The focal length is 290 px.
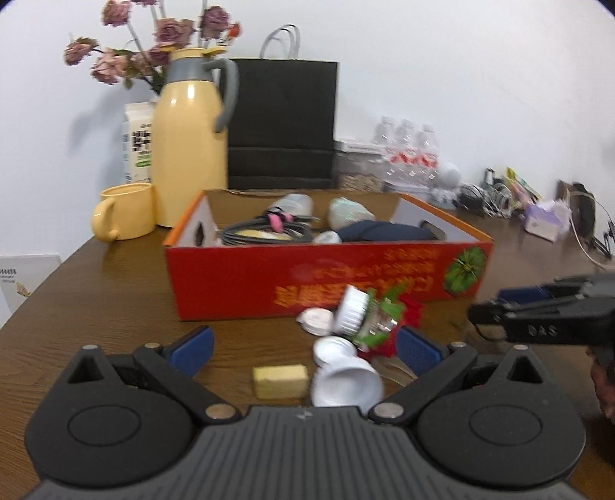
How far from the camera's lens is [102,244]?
38.0cm

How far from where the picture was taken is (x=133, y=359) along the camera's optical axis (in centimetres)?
8.2

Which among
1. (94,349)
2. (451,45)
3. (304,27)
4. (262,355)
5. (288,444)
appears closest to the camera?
(288,444)

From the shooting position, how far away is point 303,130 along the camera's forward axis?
55.8 cm

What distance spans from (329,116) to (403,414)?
0.592 m

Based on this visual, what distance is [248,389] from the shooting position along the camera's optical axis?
0.175m

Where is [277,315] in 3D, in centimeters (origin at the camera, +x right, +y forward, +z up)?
(-2.5, 24.7, -5.1)

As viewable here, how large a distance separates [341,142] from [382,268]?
1.271ft

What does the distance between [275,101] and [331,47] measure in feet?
0.810

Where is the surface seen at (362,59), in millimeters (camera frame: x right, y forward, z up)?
(146, 601, 507)

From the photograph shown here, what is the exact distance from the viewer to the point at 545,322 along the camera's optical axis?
13.4 cm

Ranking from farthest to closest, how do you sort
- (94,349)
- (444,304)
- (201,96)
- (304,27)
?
(304,27)
(201,96)
(444,304)
(94,349)

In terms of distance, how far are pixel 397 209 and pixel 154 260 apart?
38.9 cm

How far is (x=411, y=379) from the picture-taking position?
185mm

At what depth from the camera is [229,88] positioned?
1.235 feet

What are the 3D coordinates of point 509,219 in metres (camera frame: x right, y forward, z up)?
(0.630, 0.718, 0.117)

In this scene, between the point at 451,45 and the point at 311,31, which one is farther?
the point at 451,45

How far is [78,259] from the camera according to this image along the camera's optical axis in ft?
1.066

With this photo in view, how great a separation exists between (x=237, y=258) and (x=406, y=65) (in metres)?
0.735

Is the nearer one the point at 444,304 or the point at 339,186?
the point at 444,304

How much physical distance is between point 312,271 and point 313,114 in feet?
1.442

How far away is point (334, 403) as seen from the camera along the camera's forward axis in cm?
15.1

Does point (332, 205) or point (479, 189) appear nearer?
point (332, 205)
